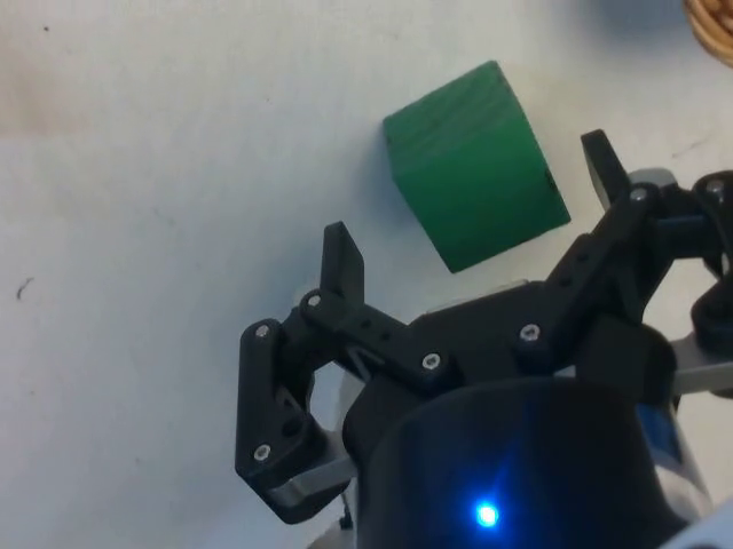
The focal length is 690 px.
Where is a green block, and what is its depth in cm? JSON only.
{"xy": [472, 174], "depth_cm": 23.7}
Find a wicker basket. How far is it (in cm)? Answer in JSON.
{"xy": [701, 16], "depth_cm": 19.3}
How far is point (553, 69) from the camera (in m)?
0.271
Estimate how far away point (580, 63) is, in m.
0.270
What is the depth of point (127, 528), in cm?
43.7
